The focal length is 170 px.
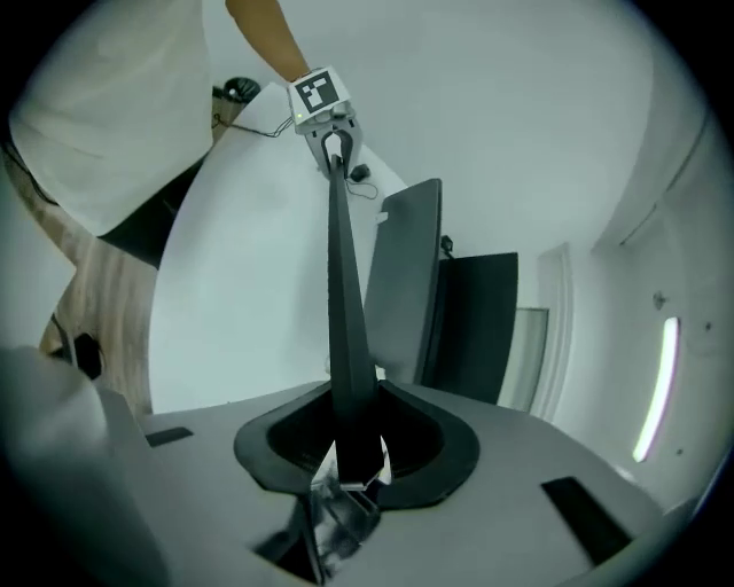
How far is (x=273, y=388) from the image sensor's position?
1.392 ft

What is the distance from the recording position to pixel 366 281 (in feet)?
2.08

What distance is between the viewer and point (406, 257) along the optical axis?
1.754ft

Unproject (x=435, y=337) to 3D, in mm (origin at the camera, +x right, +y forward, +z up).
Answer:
(238, 548, -149)

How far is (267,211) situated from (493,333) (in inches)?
27.03

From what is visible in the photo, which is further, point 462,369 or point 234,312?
point 462,369

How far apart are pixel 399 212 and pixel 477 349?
0.53 m

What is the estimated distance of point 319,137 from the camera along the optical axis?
0.25 metres

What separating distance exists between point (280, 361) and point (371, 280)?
0.40 metres

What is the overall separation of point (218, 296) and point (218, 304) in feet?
0.06

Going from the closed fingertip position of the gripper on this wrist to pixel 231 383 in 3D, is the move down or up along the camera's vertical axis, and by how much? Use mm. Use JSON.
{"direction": "down", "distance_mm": 174}

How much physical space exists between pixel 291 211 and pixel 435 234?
16.12 inches

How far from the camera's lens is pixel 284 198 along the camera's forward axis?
0.41m

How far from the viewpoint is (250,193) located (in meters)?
0.35

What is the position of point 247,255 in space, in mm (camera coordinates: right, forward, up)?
(-280, 366, 92)

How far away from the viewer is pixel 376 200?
0.64 meters

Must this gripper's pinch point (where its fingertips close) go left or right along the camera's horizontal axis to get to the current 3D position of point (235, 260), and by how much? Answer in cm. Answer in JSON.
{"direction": "left", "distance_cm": 29.3}

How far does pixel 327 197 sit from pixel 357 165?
20.5 cm

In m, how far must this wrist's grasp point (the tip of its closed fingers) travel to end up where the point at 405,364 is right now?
0.39

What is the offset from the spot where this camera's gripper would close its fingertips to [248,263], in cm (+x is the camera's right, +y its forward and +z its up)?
(-27.0, 26.2, 12.5)

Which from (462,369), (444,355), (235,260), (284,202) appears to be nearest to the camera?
(235,260)

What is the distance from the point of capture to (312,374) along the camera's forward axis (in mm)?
508

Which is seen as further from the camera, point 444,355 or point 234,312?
point 444,355

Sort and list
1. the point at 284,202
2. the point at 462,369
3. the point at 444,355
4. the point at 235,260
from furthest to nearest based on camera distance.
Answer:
the point at 444,355
the point at 462,369
the point at 284,202
the point at 235,260

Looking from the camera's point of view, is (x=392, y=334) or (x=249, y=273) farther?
(x=392, y=334)

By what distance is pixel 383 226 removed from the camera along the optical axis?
25.62 inches

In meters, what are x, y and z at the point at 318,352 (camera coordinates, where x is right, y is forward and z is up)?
(-0.143, 0.518, -0.186)
